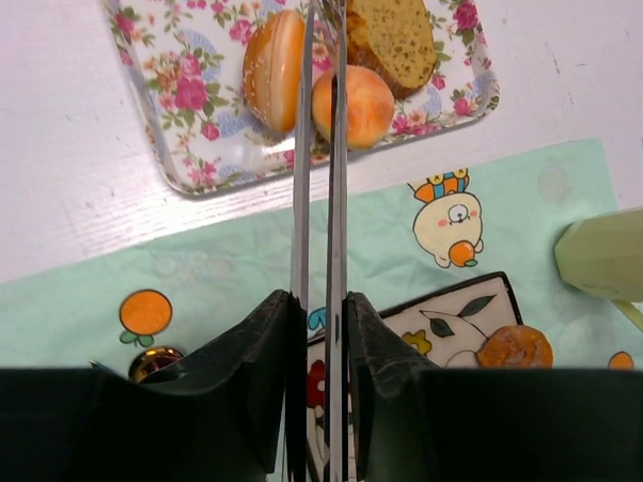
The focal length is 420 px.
From fingertips to the flower-painted plate near (182, 42), what's the distance? [inches] Format: JSON
Answer:
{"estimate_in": 10.2}
In the left-right direction, how far is the crusty roll near (271, 63) from the fingers? [inches] Format: JSON Use signs: + is left.
Answer:
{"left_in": 1.5}
Find the left/right offset of the slice near (388, 25) relative to the tips of the gripper. [inches] Format: JSON Positive means left.
Answer:
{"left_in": -1.8}
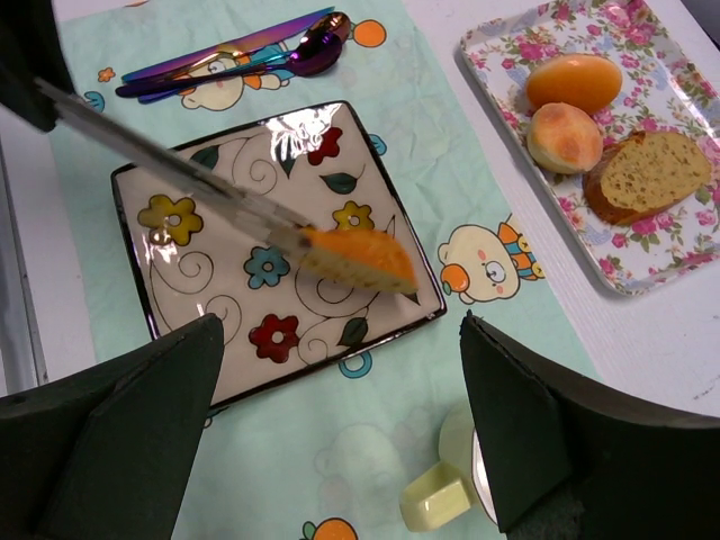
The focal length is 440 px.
From fingertips to the flowered plate near (290, 323), what's the distance? [inches] Format: JSON
Answer:
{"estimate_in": 7.5}
In the left-right direction, how far is the crusty roll near (564, 135) from the fingers? [inches] Format: JSON Use signs: + is left.
Answer:
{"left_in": -6.8}
Find the left/right offset of the slice near (646, 173) relative to the tips of the gripper. [inches] Format: JSON Count left as positive.
Answer:
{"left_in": -10.0}
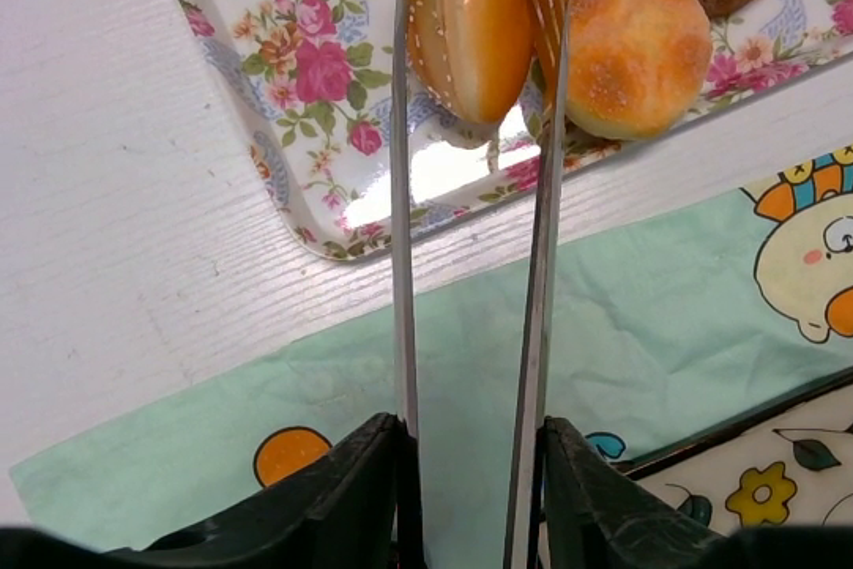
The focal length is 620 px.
From fingertips to the flowered square plate near (814, 457), what's the distance? [inches] Format: JSON
Answer:
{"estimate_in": 8.0}
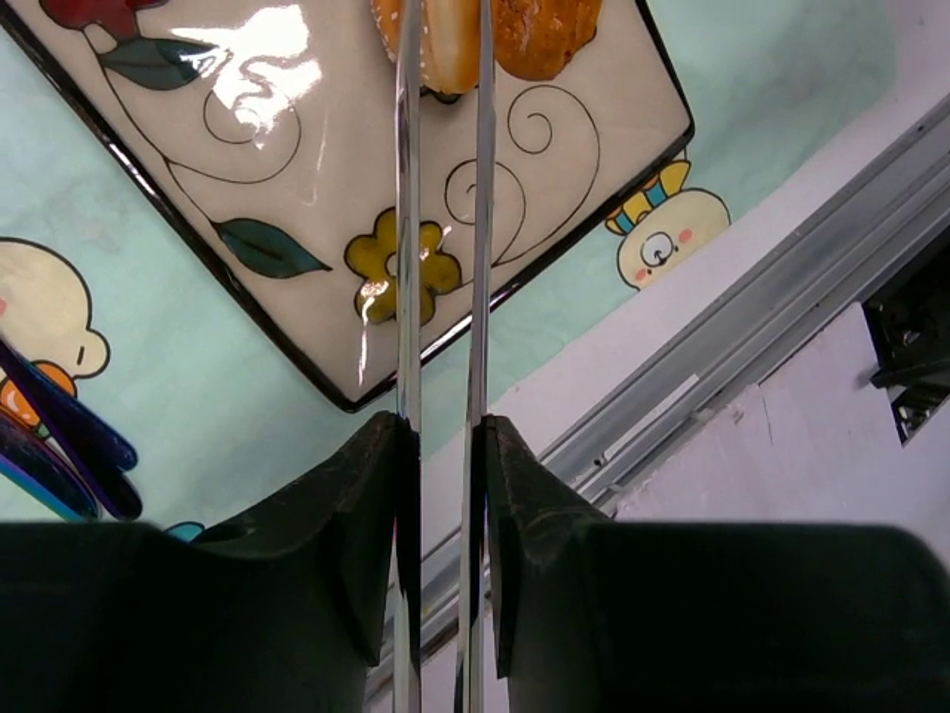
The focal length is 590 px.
From fingertips to the flower-painted plate near (245, 110), what's the distance? [inches] Format: JSON
Answer:
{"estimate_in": 5.7}
